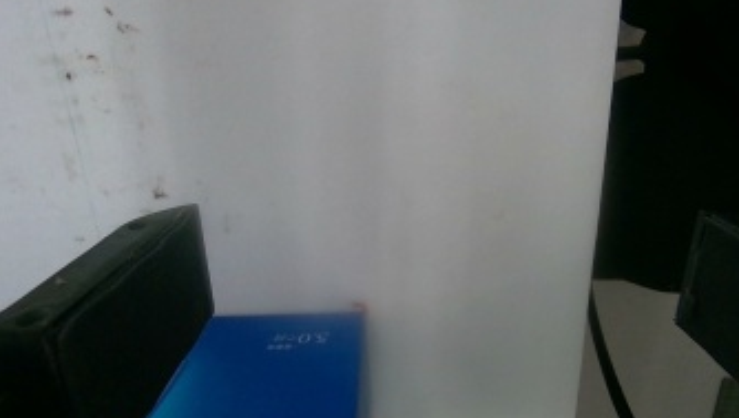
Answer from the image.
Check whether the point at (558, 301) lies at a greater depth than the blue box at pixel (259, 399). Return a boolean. true
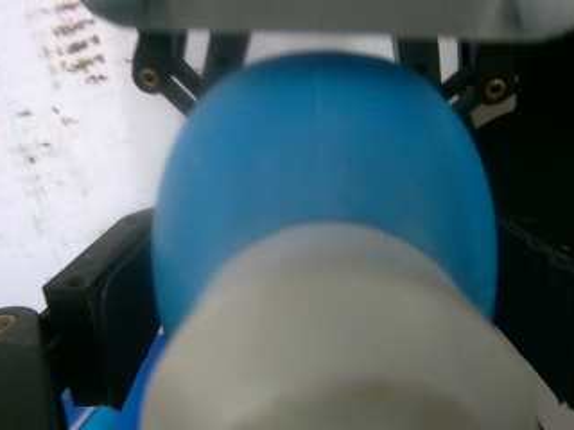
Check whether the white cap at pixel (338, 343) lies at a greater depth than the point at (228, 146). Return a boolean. false
